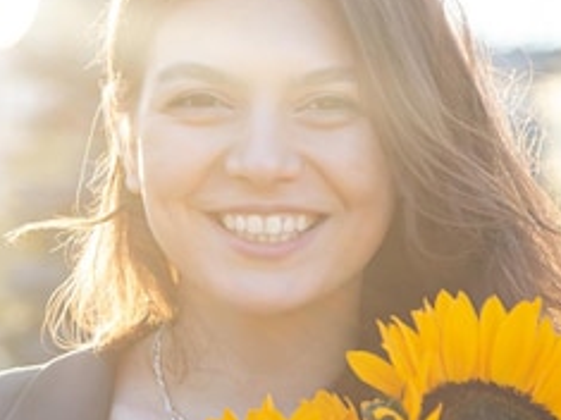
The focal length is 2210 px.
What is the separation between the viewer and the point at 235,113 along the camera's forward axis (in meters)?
2.78

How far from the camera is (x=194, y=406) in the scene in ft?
10.3

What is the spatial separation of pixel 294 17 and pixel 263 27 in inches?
1.7

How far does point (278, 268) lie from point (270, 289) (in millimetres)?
29

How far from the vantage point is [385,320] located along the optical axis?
3121mm

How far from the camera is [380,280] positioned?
10.3 ft

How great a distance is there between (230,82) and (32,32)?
4035cm

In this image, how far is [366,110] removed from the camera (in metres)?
2.82

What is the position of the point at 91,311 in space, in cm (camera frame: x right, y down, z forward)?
(-30, 16, 345)

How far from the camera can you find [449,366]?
6.98 feet

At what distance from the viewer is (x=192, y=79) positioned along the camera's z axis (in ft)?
9.08

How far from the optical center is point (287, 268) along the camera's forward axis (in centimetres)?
285

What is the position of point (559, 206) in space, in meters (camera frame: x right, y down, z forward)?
(0.42, 0.00, 3.32)

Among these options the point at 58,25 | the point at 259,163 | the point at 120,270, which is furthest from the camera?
the point at 58,25

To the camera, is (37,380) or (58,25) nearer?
(37,380)

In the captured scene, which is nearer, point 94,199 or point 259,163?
point 259,163

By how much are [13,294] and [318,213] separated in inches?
1643

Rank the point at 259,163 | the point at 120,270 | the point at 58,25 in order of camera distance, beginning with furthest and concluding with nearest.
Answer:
the point at 58,25
the point at 120,270
the point at 259,163

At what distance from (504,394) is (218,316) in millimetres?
1058

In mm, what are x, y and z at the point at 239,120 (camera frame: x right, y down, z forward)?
(-51, -111, 2767)

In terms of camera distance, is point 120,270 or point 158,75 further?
point 120,270

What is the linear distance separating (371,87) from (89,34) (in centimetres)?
121

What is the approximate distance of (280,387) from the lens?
313cm
